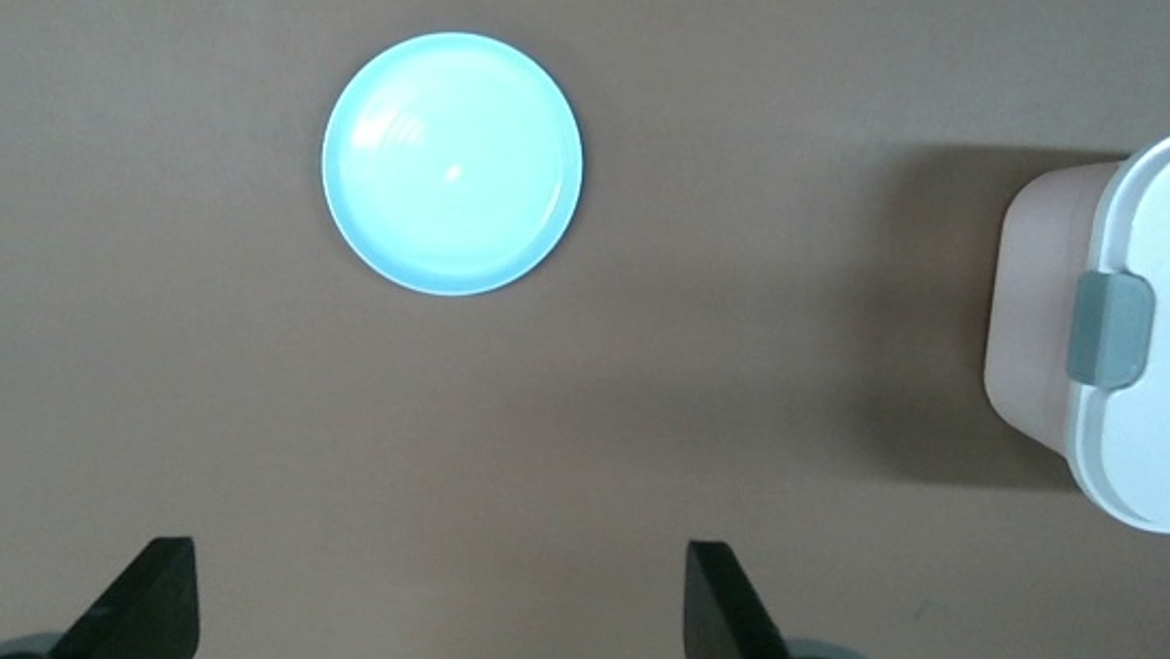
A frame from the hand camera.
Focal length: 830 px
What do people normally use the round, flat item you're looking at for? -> Serving or holding food
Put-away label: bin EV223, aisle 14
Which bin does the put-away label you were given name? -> EV223
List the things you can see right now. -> Plate, lidded container, gripper fingers
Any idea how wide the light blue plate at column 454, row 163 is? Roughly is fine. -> 0.19 meters
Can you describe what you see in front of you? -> A light blue plate lies on a plain brownish-grey surface, with a pale lidded container partly in view at the right and two dark gripper fingers at the bottom.
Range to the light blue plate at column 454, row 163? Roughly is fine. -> 0.60 meters
